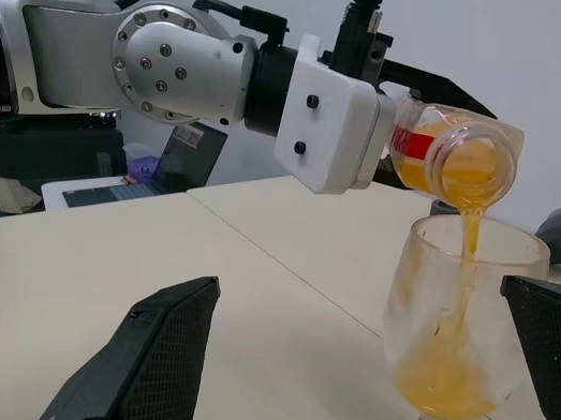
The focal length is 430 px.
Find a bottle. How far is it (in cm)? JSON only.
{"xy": [454, 153], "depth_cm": 16.5}
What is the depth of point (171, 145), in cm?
103.9
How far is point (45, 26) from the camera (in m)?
0.192
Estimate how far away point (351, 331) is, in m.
0.404
